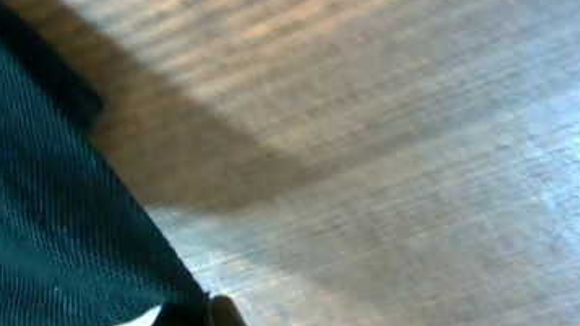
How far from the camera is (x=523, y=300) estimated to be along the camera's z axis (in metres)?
0.123

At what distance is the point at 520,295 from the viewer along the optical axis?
0.123 meters

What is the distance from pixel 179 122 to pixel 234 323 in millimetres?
45

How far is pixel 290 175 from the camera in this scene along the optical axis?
0.368 ft

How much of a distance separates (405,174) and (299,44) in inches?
1.35

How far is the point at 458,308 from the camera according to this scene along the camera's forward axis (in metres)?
0.124

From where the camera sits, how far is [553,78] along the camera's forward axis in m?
0.107

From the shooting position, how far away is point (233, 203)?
0.114m

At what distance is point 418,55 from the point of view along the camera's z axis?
10.5 centimetres

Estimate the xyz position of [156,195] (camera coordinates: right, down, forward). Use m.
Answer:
(-0.029, 0.007, 0.113)

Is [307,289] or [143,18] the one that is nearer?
[143,18]

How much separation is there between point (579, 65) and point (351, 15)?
0.043 meters

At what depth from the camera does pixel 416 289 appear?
0.122m

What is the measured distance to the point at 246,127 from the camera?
108 mm

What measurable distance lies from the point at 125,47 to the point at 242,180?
0.121 feet

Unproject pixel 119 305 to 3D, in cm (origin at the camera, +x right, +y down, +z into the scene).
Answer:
(-4.0, 3.3, 12.0)

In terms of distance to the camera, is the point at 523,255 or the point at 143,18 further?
the point at 523,255

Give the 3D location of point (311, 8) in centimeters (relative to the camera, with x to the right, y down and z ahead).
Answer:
(0.4, -2.9, 10.1)
